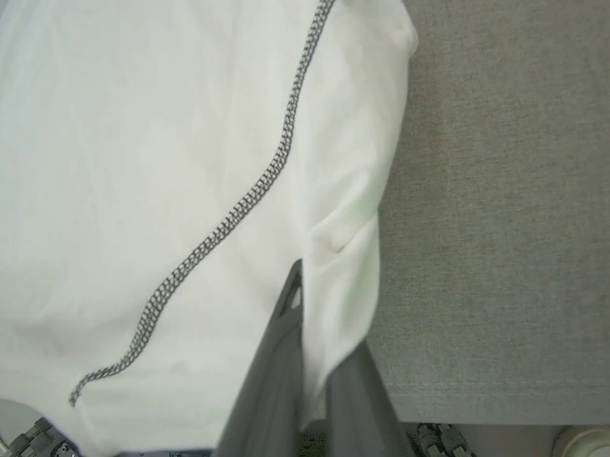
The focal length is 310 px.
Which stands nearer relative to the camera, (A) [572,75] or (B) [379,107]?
(B) [379,107]

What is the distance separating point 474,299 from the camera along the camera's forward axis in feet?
0.477

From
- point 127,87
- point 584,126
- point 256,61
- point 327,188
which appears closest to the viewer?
point 327,188

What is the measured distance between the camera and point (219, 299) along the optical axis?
0.167 meters

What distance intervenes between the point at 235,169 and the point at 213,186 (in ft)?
0.055

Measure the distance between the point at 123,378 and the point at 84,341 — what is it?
3.8 centimetres

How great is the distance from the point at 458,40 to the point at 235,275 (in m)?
0.163

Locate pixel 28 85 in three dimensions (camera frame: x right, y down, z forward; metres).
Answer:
(-0.199, -0.103, 0.222)

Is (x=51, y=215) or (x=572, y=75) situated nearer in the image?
(x=572, y=75)

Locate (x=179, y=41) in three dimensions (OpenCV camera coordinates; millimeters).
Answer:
(-77, -114, 189)

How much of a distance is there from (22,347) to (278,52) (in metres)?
0.250

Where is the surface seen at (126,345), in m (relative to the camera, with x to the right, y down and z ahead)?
(-0.106, 0.070, 0.187)

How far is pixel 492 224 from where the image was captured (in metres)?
0.143

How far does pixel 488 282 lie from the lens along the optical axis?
14.4 cm

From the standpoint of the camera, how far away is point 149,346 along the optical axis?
0.182 meters

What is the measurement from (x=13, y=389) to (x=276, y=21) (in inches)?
11.34

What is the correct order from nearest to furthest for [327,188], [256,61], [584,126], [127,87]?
1. [327,188]
2. [584,126]
3. [256,61]
4. [127,87]

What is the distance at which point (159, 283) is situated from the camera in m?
0.181

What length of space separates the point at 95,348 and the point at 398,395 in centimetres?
18.1

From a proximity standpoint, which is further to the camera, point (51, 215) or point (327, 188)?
point (51, 215)

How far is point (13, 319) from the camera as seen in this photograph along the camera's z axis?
0.687ft

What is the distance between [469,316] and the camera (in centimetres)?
14.6

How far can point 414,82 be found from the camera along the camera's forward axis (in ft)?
0.496
